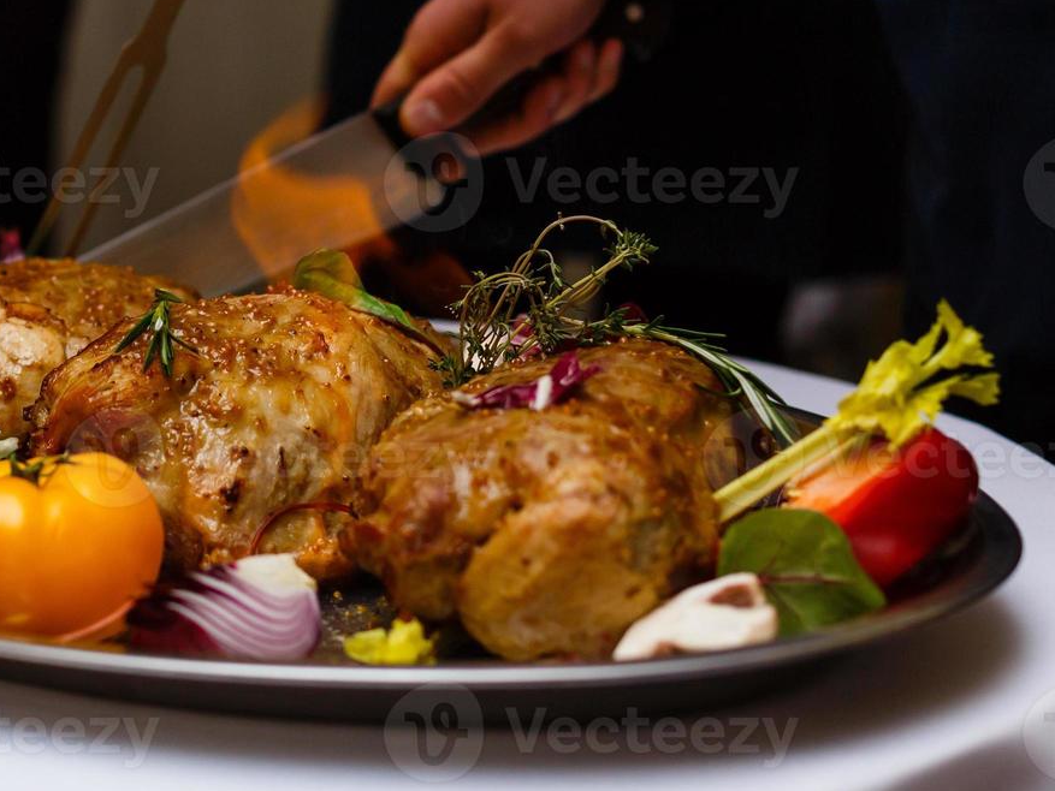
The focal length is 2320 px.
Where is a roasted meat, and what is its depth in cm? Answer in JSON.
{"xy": [243, 421], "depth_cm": 90.2}
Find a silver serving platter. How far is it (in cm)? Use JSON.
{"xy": [329, 665], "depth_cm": 77.1}
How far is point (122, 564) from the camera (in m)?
0.847
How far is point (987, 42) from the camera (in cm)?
109.2
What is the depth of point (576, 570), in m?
0.799
